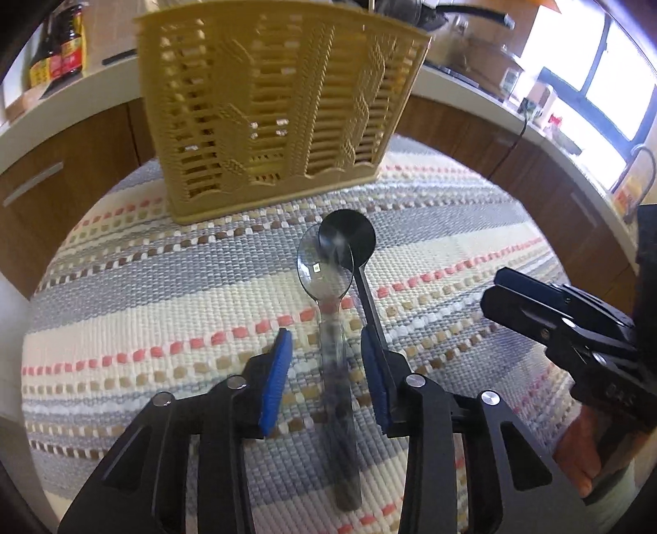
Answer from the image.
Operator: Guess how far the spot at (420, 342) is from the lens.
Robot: approx. 14.6 cm
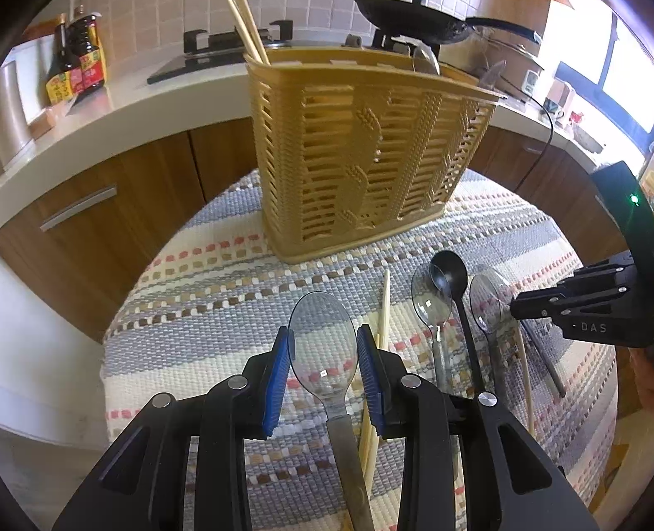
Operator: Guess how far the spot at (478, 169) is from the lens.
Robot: approx. 49.3 cm
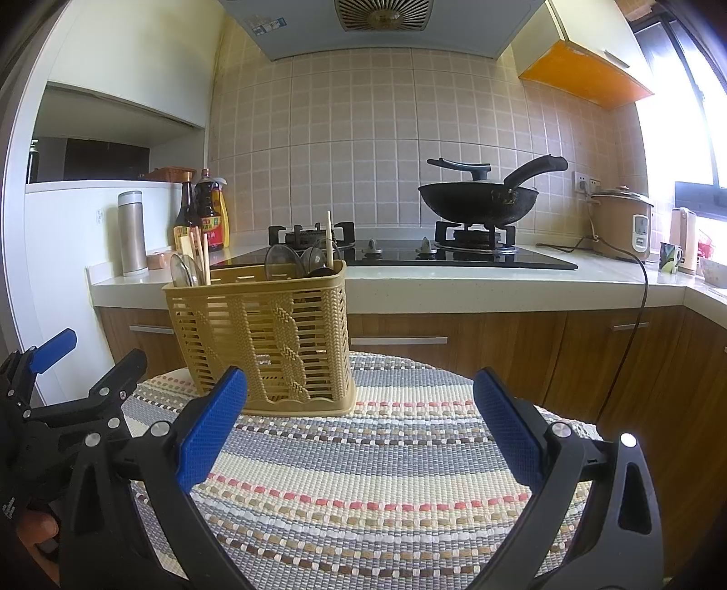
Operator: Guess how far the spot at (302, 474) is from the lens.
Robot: approx. 19.4 cm
